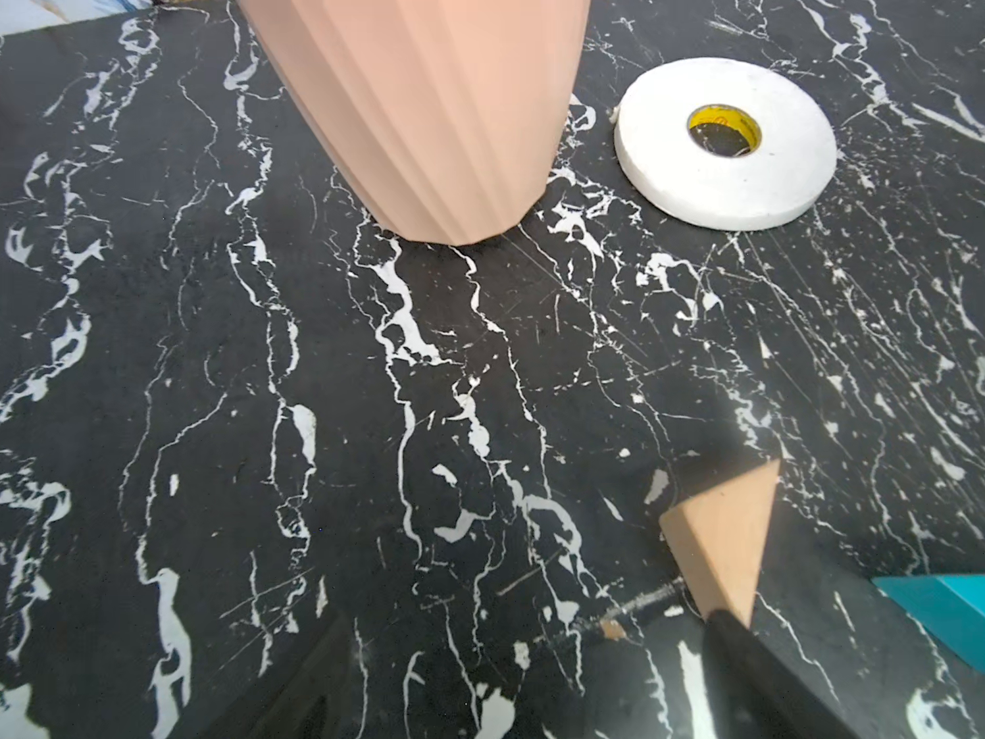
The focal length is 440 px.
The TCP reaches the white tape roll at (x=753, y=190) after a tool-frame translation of 117mm right, 68mm up and 184mm forward.
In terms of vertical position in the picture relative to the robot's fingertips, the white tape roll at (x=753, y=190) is further up.
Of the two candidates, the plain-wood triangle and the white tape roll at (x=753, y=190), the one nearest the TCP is the plain-wood triangle.
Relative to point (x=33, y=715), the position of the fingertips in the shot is higher.
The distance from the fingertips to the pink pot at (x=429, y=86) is 150mm.
